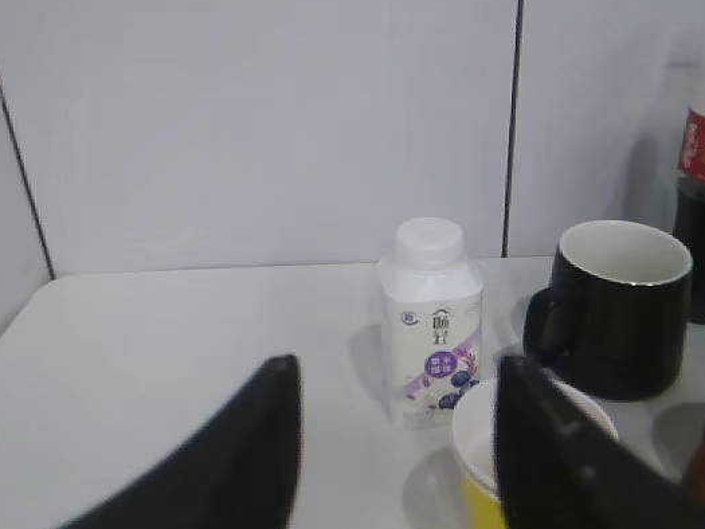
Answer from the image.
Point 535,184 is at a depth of 594mm.
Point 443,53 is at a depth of 538mm.
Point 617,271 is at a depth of 480mm.
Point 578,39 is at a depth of 532mm.
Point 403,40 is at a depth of 534mm.
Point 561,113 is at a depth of 563mm.
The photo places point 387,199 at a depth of 601mm.
